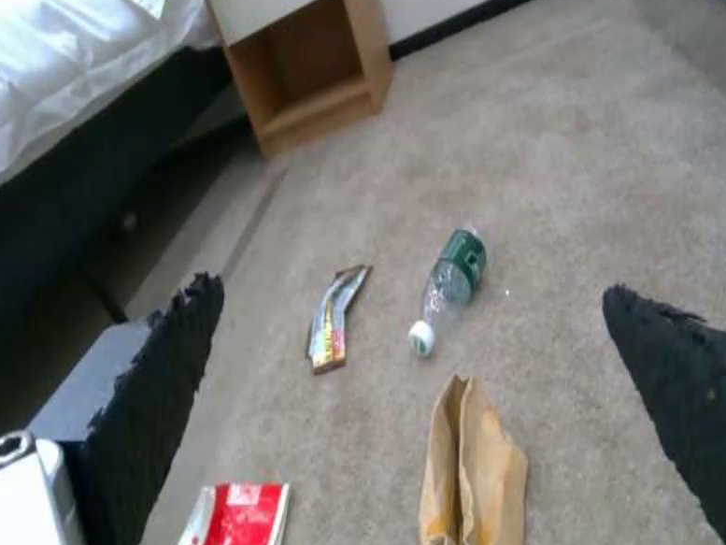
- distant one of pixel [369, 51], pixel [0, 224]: pixel [369, 51]
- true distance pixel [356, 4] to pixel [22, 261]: 95.5 centimeters
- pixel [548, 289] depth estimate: 59.0 centimeters
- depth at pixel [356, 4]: 131.5 centimeters
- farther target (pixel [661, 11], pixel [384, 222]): pixel [661, 11]
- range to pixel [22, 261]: 79.7 centimeters
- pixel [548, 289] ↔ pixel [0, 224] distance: 87.6 centimeters
